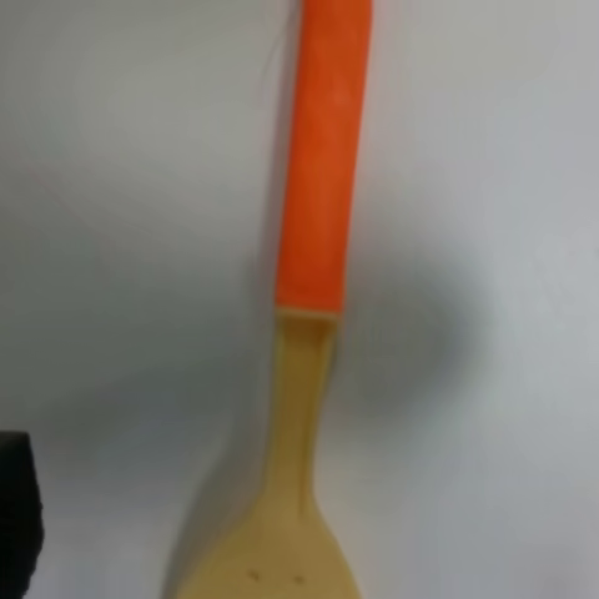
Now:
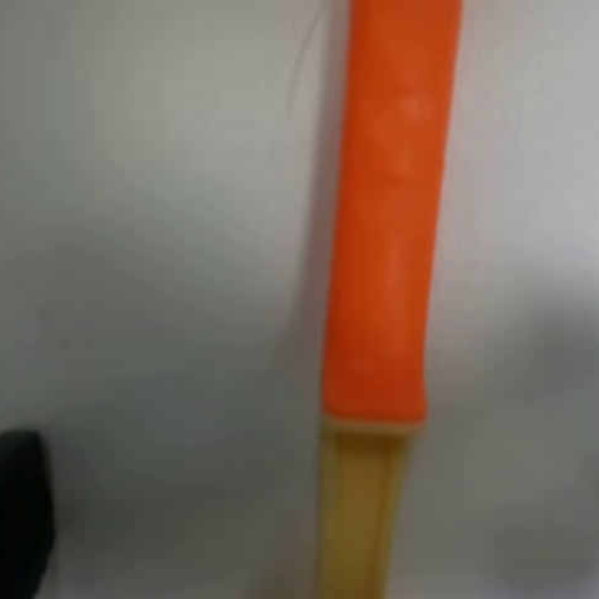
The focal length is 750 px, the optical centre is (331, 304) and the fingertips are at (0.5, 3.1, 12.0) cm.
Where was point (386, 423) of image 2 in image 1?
[317, 311]
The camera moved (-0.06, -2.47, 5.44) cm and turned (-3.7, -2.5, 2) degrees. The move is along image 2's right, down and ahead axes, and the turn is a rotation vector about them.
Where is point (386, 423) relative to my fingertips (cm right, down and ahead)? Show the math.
Same point in image 1: (317, 311)
Lens distortion: small
With the camera's turn undone = (317, 311) rotated by (3.7, 2.5, -2) degrees = (349, 262)
Shift in y = 262 - 423 = -161 px
Pixels from centre = 262 - 304 = -42 px
Depth = (focal length · move down - pixels from centre · move ahead) / shift = (750 · (-2.47) - (-42) · 5.44) / (-161) = (-1852.5 - (-228.48)) / (-161) = -1624.02 / (-161) = 10.1 cm
Right of the camera = (x - centre x) · depth / focal length = (386 - 331) · 10.1 / 750 = 0.7 cm
Down from the camera = (y - centre y) · depth / focal length = (423 - 304) · 10.1 / 750 = 1.6 cm
From the fingertips = (right, down, depth) - fingertips = (0.7, 1.6, 10.1) - (0.5, 3.1, 12.0) = (0.2, -1.5, -1.9) cm
Would the fingertips close on that exact spot? no
